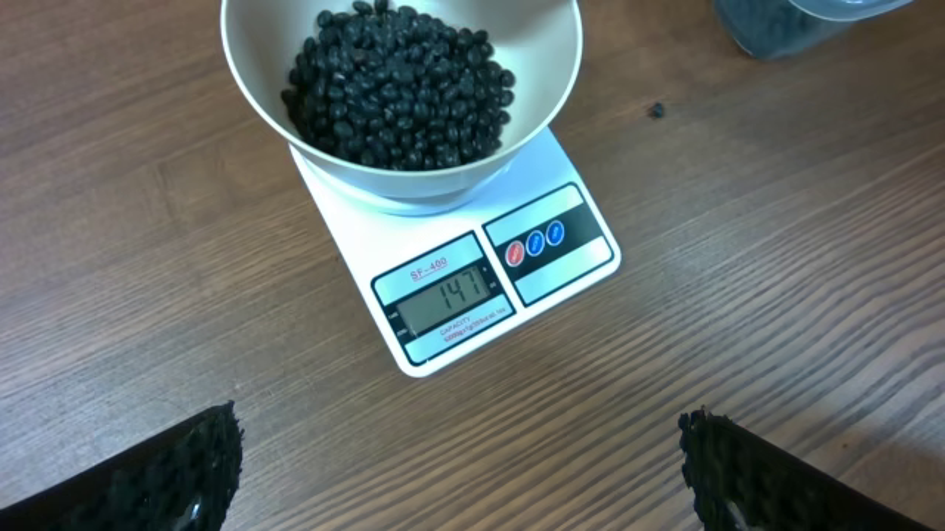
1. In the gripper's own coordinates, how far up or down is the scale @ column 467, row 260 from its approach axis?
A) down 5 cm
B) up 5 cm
A
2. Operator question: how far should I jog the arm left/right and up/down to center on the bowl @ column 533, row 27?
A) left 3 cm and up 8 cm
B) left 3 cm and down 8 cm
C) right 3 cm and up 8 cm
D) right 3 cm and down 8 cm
C
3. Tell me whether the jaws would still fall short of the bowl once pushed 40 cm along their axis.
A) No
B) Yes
A
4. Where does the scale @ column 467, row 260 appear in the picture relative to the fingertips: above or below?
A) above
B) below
A
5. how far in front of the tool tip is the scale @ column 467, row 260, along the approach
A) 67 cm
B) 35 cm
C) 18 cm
C
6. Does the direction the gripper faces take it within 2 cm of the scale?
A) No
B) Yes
A
